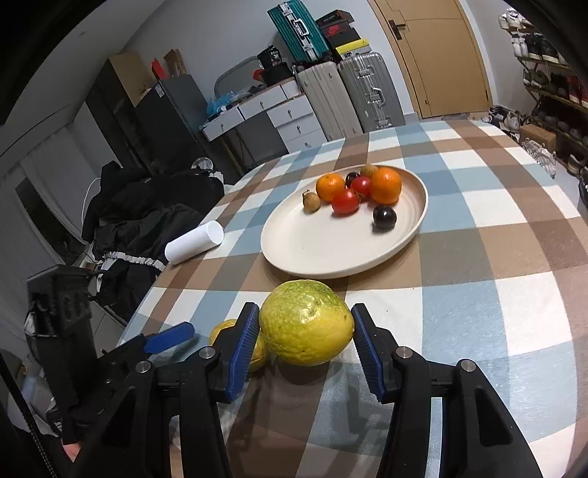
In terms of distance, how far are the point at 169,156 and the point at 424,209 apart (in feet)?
8.57

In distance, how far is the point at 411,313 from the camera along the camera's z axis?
16.0 centimetres

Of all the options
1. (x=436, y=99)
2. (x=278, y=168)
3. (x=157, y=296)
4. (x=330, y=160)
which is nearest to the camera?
(x=157, y=296)

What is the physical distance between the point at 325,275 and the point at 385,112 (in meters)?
1.84

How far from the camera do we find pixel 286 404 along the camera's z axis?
14.6 cm

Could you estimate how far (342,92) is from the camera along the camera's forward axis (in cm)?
141.1

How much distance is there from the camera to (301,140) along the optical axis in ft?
5.79

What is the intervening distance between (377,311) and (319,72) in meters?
1.84

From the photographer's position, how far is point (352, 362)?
15.2 cm

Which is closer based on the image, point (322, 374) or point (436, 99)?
point (322, 374)

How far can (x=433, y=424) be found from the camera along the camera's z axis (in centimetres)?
9.4

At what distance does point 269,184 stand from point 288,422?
0.48 meters

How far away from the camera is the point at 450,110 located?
70.28 inches

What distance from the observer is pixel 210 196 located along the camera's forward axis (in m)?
0.85

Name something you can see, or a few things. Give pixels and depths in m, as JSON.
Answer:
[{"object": "smooth yellow-green fruit", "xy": [305, 323], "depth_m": 0.104}]

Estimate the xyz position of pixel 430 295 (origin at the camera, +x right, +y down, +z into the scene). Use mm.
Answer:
(103, 33, 162)

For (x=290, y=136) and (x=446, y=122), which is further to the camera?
(x=290, y=136)

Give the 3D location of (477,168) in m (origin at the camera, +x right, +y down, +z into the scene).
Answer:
(0.253, -0.126, 0.241)
